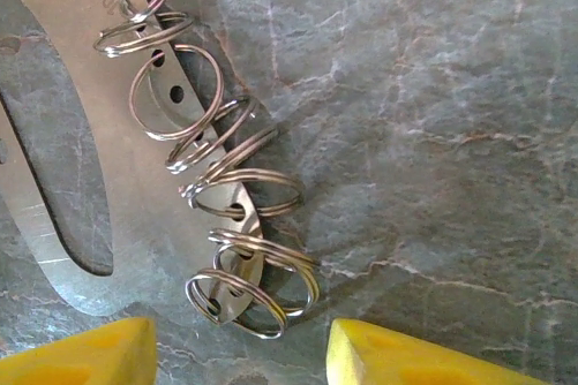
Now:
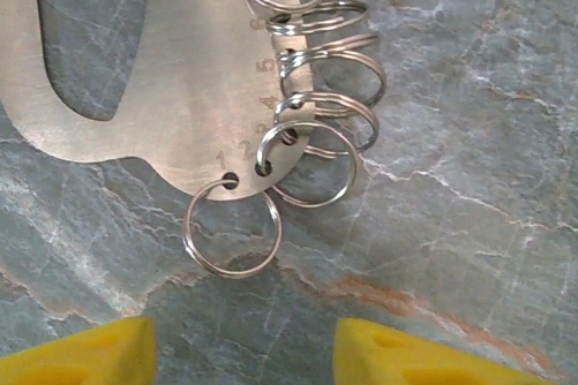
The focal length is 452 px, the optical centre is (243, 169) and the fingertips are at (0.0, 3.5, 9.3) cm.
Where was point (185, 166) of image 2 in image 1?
[173, 301]
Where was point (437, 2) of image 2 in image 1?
[331, 62]
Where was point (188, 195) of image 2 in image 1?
[178, 327]
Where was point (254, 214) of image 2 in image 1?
[233, 337]
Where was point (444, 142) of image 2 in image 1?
[394, 221]
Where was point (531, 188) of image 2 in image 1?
[530, 253]
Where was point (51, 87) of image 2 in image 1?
[66, 253]
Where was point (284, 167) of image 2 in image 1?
[253, 283]
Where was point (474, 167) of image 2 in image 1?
[442, 243]
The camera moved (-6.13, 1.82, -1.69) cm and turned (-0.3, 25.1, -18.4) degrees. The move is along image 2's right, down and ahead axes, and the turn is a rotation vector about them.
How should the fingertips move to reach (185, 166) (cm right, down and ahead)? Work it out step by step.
In image 1: (173, 301)
Lens distortion: small
With the camera's turn undone = (173, 301) rotated by (0.3, -25.1, 18.4) degrees = (-107, 255)
Shift in x = -107 - 185 = -292 px
Pixels from centre = -107 - 243 = -350 px
Depth = (focal length * move right - pixels from centre * move ahead) / shift = (452 * (-6.13) - (-350) * (-1.69)) / (-292) = (-2770.76 - 591.5) / (-292) = -3362.26 / (-292) = 11.5 cm
Right of the camera = (x - centre x) * depth / focal length = (185 - 243) * 11.5 / 452 = -1.5 cm
Down from the camera = (y - centre y) * depth / focal length = (166 - 169) * 11.5 / 452 = -0.1 cm
From the fingertips = (right, down, depth) - fingertips = (-1.5, -0.1, 11.5) - (0.0, 3.5, 9.3) = (-1.5, -3.6, 2.2) cm
Is that point where the fingertips would close? no
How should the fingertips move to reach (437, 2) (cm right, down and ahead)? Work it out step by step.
In image 1: (331, 62)
Lens distortion: small
With the camera's turn undone = (331, 62) rotated by (0.3, -25.1, 18.4) degrees = (163, 61)
Shift in x = 163 - 437 = -274 px
Pixels from centre = 163 - 243 = -80 px
Depth = (focal length * move right - pixels from centre * move ahead) / shift = (452 * (-6.13) - (-80) * (-1.69)) / (-274) = (-2770.76 - 135.2) / (-274) = -2905.96 / (-274) = 10.6 cm
Right of the camera = (x - centre x) * depth / focal length = (437 - 243) * 10.6 / 452 = 4.5 cm
Down from the camera = (y - centre y) * depth / focal length = (2 - 169) * 10.6 / 452 = -3.9 cm
From the fingertips = (right, down, depth) - fingertips = (4.5, -3.9, 10.6) - (0.0, 3.5, 9.3) = (4.5, -7.4, 1.3) cm
Is that point where the fingertips would close? no
